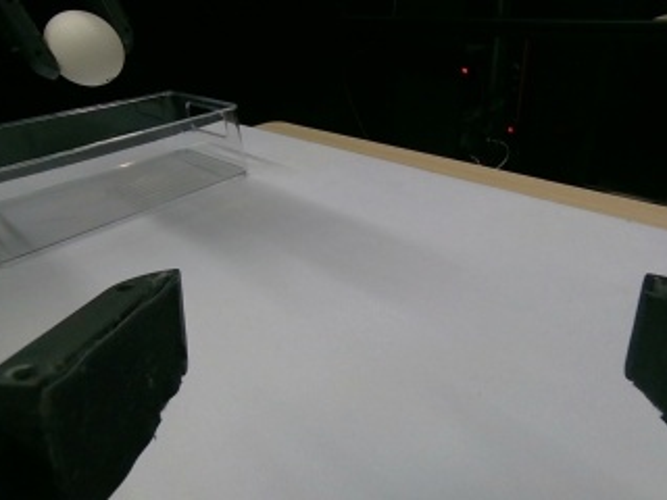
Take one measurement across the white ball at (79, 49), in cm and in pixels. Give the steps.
Real span ≈ 3.5 cm
Endpoints: (57, 60), (115, 32)
Apparent span = √((115 − 57)² + (60 − 32)²) = 64 px
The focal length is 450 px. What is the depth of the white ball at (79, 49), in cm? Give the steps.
Depth = focal length × real span ÷ apparent span = 450 × 3.5 ÷ 64 = 24.6 cm
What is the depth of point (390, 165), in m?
0.521
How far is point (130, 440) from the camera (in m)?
0.069
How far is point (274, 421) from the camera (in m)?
0.227
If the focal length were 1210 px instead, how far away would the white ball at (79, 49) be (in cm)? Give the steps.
Depth = focal length × real span ÷ apparent span = 1210 × 3.5 ÷ 64 = 66.2 cm
